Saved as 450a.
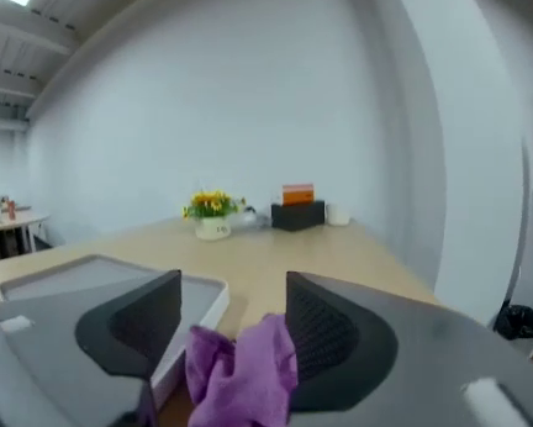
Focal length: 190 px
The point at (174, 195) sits one thousand fifty-eight millimetres from the camera.
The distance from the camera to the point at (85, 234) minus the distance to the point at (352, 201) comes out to five hundred thirty-two millimetres.
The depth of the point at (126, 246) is five hundred fourteen millimetres.
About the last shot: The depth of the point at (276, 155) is eight hundred ninety-nine millimetres.
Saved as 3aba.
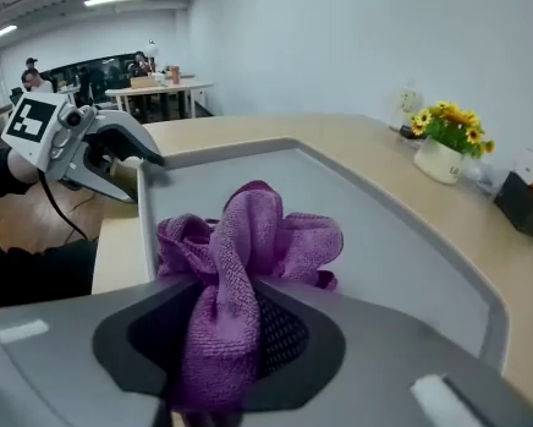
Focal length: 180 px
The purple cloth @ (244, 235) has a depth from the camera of one hundred four millimetres.
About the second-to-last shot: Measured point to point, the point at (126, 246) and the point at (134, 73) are one thousand three hundred fifty-one millimetres apart.
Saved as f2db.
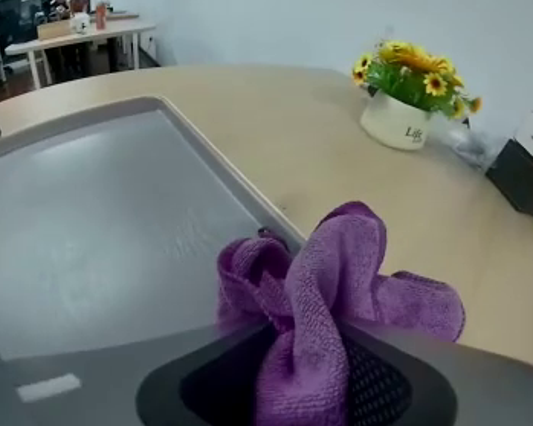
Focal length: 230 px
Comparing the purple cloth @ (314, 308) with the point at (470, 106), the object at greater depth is the point at (470, 106).
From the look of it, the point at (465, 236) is two hundred seventeen millimetres from the camera.
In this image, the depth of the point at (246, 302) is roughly one hundred one millimetres.
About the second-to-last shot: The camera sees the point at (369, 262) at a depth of one hundred sixty-four millimetres.
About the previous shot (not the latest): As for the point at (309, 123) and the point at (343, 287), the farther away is the point at (309, 123).
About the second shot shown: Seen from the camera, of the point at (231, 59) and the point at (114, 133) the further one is the point at (231, 59).
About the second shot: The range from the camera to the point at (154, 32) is two thousand four hundred one millimetres.
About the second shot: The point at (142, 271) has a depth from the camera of one hundred twenty-seven millimetres.
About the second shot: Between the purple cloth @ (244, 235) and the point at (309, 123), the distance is five hundred sixteen millimetres.
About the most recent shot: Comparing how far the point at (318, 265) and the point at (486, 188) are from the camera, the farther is the point at (486, 188).
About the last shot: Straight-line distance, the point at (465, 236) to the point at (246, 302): two hundred seventy-three millimetres.
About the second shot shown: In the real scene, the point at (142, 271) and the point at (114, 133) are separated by one hundred seventy-one millimetres, point to point.
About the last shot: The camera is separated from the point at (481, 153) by three hundred fifty-two millimetres.
